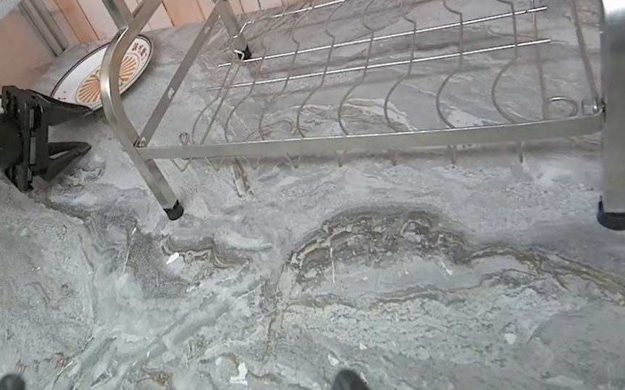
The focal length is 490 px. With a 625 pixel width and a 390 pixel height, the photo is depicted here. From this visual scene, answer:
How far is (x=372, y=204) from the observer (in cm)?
39.1

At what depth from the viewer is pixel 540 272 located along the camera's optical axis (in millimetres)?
331

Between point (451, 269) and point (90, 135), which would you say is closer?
point (451, 269)

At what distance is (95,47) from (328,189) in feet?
1.88

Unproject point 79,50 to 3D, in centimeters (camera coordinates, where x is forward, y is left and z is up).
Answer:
(78.4, 41.8, 24.4)

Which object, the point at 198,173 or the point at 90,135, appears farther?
the point at 90,135

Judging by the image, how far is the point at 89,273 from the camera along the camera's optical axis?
1.389 ft

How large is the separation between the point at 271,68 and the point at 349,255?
262 millimetres

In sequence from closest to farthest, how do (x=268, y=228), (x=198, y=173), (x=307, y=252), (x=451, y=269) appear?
(x=451, y=269) → (x=307, y=252) → (x=268, y=228) → (x=198, y=173)

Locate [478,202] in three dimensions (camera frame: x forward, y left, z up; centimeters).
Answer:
(37.0, -10.4, -0.2)

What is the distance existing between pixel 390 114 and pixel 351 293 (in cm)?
16.5

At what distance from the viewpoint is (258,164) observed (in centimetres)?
45.3

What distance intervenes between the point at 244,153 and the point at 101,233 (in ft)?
0.63

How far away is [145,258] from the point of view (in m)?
0.42

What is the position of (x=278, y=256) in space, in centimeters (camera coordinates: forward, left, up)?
(38.2, 2.9, -4.3)

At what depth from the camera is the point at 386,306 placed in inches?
13.36

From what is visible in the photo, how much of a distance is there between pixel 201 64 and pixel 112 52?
0.25m

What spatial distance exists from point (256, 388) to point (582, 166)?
0.25 meters

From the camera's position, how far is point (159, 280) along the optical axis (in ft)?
1.31

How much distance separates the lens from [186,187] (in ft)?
1.51

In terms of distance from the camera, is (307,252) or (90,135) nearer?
(307,252)

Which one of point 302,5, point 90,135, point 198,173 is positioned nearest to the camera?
point 198,173

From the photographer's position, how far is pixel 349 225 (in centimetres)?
38.5
